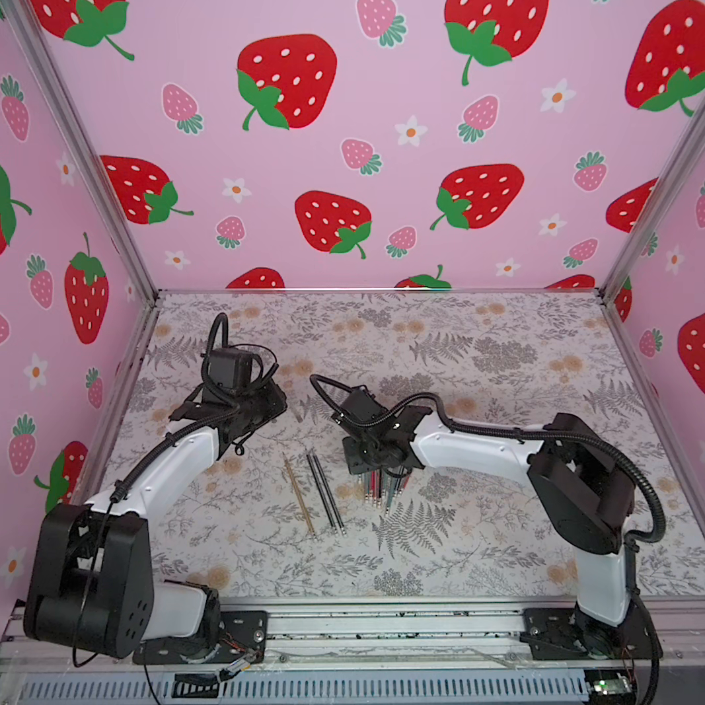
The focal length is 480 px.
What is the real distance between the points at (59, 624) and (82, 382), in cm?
66.1
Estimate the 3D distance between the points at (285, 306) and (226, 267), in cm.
17.6
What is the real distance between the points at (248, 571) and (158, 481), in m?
0.40
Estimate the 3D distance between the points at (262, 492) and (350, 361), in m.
0.35
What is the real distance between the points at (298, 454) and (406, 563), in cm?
28.3
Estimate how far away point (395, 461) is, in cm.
66.6
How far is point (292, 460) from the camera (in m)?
0.95
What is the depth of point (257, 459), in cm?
95.1
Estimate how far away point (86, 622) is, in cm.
42.3
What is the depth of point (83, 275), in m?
0.99
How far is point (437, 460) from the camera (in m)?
0.63
